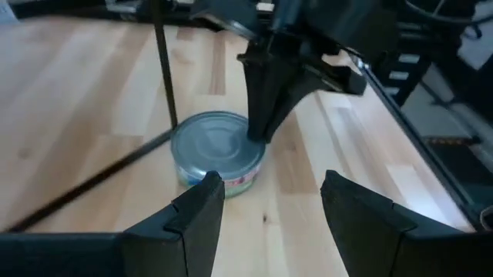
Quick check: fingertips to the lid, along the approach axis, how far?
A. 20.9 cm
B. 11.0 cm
B. 11.0 cm
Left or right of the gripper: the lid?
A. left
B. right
A. left
